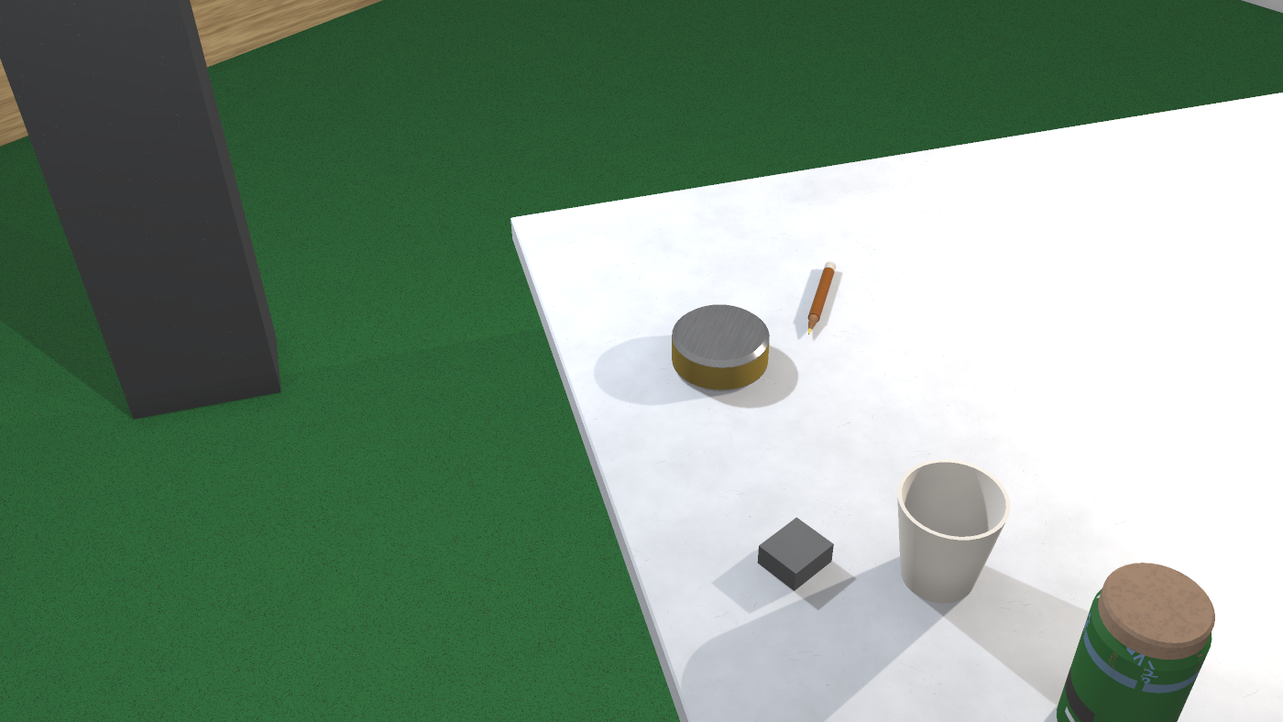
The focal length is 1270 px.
Query: From this vantage point, how far off is the cup at <951, 512>? Answer in m. Answer in a sentence.
Result: Measured from the camera, the cup at <951, 512> is 0.939 meters away.
Query: Which is further into the scene, the block at <795, 553> or the point at <750, 377>? Answer in a sentence.
Result: In terms of distance to the camera, between the block at <795, 553> and the point at <750, 377> the larger belongs to the point at <750, 377>.
Query: What's the camera's distance to the pen at <821, 294>? Answer in m. Answer in a sentence.
Result: In camera coordinates, the pen at <821, 294> has a depth of 1.185 meters.
Query: What is the distance between the camera and the point at <1068, 98>? Answer in m. Answer in a sentence.
Result: In camera coordinates, the point at <1068, 98> has a depth of 2.923 meters.
Query: Which is the more faraway one, the can at <720, 347> or the point at <476, 391>? Answer in a sentence.
Result: Given the can at <720, 347> and the point at <476, 391>, the farther one from the lens is the point at <476, 391>.
Query: For the log: distance between the point at <738, 202> and the pen at <821, 294>? Answer in m. Answer in a sentence.
Result: Measured point to point, the point at <738, 202> and the pen at <821, 294> are 0.187 meters apart.
Query: Any idea how far the point at <729, 25> is from the cup at <951, 512>? Answer in m. Answer in a sentence.
Result: The estimated distance from the cup at <951, 512> to the point at <729, 25> is 2.489 meters.
Query: Which is the more distant of the point at <738, 202> and the point at <729, 25>? Answer in a sentence.
Result: As for the point at <738, 202> and the point at <729, 25>, the farther away is the point at <729, 25>.
